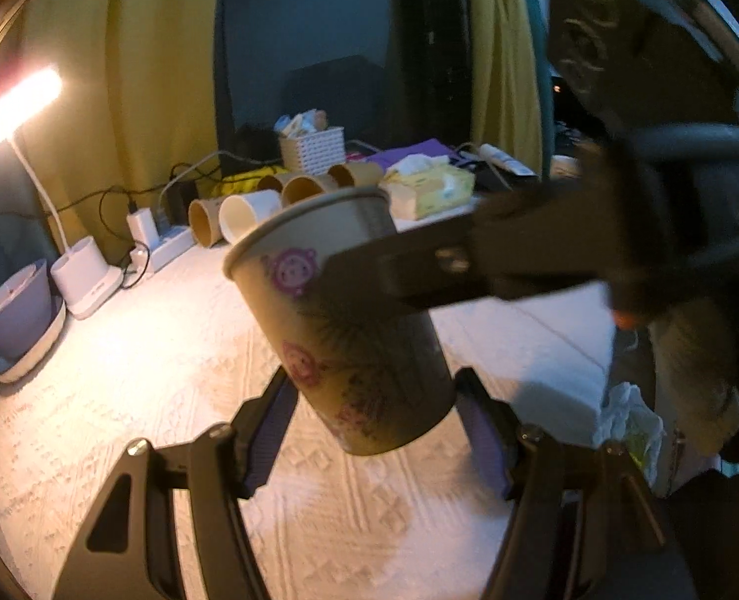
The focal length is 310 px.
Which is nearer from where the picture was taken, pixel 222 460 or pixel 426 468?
pixel 222 460

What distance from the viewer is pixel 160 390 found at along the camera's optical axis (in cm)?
19.2

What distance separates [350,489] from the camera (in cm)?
14.0

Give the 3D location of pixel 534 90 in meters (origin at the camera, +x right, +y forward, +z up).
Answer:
(0.610, 0.794, 0.776)

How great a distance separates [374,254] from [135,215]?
0.445 meters

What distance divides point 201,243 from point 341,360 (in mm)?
411

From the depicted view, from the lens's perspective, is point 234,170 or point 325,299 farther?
point 234,170

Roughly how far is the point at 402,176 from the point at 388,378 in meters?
0.364

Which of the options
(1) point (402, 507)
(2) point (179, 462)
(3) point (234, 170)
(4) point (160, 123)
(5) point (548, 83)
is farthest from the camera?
(5) point (548, 83)

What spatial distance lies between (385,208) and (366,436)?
0.076 meters

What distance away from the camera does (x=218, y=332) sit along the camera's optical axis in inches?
9.78

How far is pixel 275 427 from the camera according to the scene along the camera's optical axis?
89 millimetres

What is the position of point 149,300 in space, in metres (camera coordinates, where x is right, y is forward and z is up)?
(-0.267, 0.296, -0.002)

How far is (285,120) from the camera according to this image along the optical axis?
477 millimetres

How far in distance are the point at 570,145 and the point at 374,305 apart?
165.5 centimetres

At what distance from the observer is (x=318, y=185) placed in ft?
1.293

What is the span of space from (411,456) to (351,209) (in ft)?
0.452

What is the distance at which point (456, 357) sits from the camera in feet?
0.699

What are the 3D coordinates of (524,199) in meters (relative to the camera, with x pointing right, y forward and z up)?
(0.024, 0.041, 0.016)

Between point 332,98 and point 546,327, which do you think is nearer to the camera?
point 546,327

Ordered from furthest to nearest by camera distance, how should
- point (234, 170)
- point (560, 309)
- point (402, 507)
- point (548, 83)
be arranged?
1. point (548, 83)
2. point (234, 170)
3. point (560, 309)
4. point (402, 507)

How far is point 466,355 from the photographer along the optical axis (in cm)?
21.3

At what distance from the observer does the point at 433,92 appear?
2.968 ft
